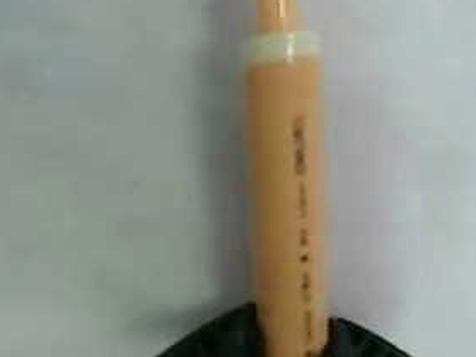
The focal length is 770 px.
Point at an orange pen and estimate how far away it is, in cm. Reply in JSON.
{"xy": [285, 175], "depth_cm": 12.3}
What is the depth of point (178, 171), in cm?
12.4
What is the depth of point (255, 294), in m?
0.129
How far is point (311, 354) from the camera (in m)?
0.124
